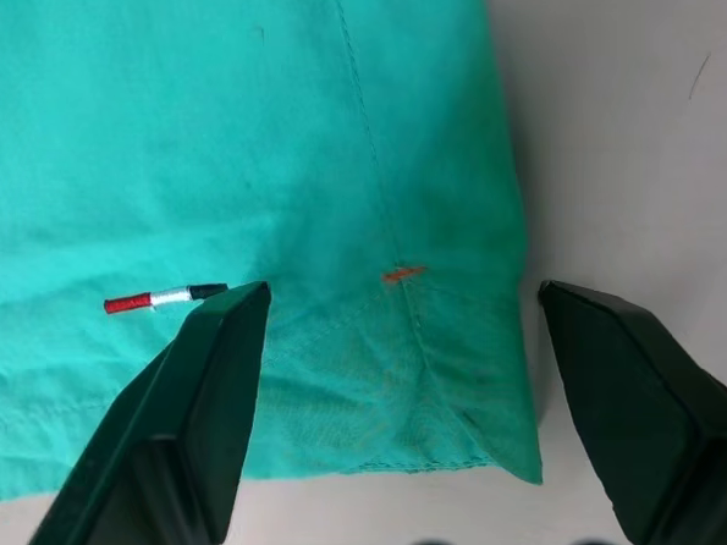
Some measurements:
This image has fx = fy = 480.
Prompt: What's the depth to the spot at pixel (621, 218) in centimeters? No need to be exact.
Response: 9 centimetres, roughly.

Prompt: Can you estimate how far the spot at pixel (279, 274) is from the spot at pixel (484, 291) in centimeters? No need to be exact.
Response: It comes to 4 centimetres.

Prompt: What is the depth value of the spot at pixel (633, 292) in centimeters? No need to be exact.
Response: Somewhere near 10 centimetres.

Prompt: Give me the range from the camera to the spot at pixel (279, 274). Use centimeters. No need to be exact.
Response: Depth: 11 centimetres.

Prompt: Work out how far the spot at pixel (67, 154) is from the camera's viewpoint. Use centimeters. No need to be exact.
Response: That's 11 centimetres.

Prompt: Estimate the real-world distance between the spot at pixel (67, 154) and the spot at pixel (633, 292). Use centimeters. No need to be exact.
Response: They're about 13 centimetres apart.

